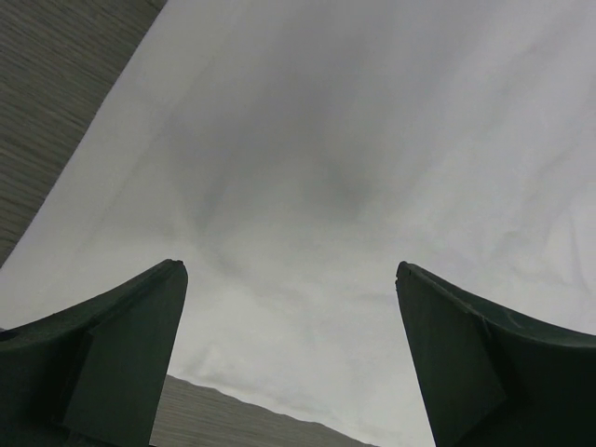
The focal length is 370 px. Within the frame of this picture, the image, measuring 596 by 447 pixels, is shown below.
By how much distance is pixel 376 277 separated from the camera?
198 mm

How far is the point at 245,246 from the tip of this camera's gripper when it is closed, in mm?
35

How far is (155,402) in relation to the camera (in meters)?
0.119

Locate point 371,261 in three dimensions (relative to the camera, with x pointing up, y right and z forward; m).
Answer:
(-0.019, 0.038, 0.191)

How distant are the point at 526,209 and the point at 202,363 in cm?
19.6

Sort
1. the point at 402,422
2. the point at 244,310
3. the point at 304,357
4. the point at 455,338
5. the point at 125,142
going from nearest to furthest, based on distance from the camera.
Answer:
the point at 455,338 < the point at 125,142 < the point at 244,310 < the point at 304,357 < the point at 402,422

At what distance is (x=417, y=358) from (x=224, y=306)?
103 millimetres

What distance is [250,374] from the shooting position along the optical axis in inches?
8.64

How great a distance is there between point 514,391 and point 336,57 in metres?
0.121

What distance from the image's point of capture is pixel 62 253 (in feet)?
0.527

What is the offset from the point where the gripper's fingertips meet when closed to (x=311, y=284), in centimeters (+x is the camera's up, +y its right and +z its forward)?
(-1.3, 1.0, 4.4)

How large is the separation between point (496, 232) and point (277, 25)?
151 millimetres

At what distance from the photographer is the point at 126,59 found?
12.8 centimetres

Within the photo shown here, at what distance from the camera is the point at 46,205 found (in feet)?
0.488

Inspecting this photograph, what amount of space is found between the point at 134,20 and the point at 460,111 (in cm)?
13.2

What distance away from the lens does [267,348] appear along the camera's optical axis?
0.212m

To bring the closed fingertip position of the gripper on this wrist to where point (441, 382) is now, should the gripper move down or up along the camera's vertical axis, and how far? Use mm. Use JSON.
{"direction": "down", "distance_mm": 27}

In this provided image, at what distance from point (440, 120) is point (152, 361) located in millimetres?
146

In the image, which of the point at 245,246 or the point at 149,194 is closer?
the point at 149,194

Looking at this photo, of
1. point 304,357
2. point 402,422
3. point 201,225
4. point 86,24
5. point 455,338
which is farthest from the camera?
point 402,422

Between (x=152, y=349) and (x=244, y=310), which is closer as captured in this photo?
(x=152, y=349)

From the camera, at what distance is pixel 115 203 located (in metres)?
0.153

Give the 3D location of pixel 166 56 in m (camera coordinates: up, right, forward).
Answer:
(0.060, -0.047, 0.129)

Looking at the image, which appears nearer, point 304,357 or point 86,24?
point 86,24

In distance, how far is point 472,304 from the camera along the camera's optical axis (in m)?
0.097

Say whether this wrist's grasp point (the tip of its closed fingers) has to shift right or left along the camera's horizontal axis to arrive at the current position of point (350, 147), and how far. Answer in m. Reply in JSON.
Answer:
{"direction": "right", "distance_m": 0.026}

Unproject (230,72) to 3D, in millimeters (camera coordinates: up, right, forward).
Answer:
(57, -25, 136)
